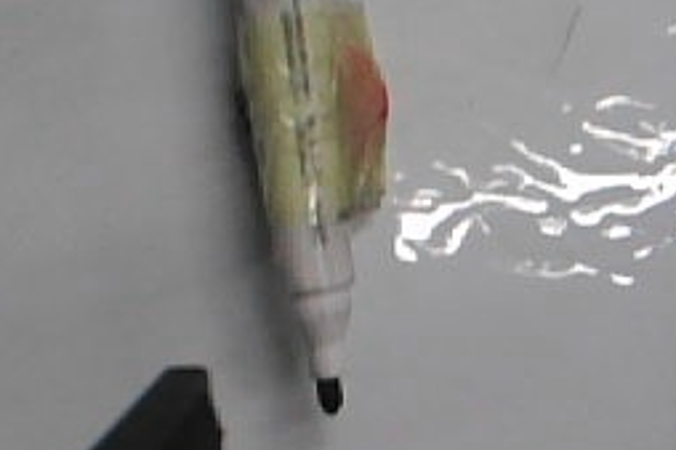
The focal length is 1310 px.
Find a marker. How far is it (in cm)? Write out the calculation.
Pixel: (304, 49)
Opposite edges: (248, 100), (378, 76)
Apparent size = sqrt((378 - 248)^2 + (100 - 76)^2) = 132 px
True size ≈ 2.7 cm
Distance = focal length * true size / apparent size = 1310 * 2.7 / 132 = 26.8 cm
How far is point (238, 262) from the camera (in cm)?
27.5
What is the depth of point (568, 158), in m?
0.29
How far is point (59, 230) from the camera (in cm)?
26.9
